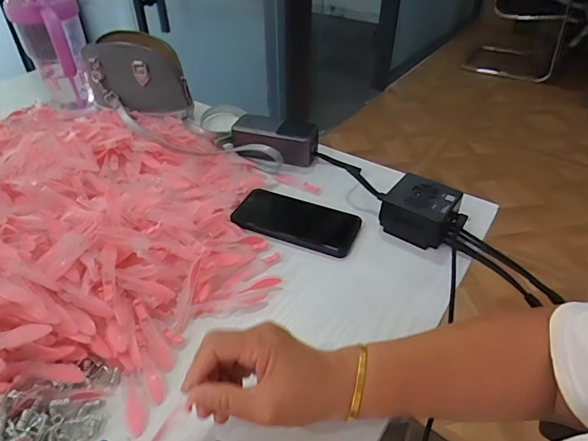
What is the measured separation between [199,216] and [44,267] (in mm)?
173

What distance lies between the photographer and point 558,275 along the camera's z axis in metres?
1.706

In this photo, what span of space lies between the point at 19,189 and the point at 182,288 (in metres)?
0.270

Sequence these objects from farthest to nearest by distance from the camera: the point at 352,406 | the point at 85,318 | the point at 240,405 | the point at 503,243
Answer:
the point at 503,243
the point at 85,318
the point at 352,406
the point at 240,405

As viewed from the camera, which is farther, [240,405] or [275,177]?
[275,177]

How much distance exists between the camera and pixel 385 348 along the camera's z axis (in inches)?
13.85

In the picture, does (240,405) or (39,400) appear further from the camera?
(39,400)

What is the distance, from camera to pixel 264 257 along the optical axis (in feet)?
1.600

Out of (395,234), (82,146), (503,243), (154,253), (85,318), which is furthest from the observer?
(503,243)

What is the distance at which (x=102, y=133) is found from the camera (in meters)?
0.635

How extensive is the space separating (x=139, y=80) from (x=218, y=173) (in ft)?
0.796

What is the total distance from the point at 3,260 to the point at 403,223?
0.421m

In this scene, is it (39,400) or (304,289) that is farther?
(304,289)

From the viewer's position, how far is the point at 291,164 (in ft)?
2.137

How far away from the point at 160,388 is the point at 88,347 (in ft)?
0.247

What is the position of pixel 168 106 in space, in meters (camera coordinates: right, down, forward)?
(-0.220, -0.200, 0.726)

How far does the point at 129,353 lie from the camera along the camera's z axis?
0.378 meters

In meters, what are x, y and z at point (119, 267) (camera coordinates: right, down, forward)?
(-0.187, 0.050, 0.445)

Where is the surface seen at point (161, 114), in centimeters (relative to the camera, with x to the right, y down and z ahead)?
(-22.5, -17.9, 70.5)

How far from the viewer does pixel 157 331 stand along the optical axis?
402mm

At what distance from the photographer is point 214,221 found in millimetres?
501

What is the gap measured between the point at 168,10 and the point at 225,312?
1.963m

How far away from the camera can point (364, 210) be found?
0.565 meters
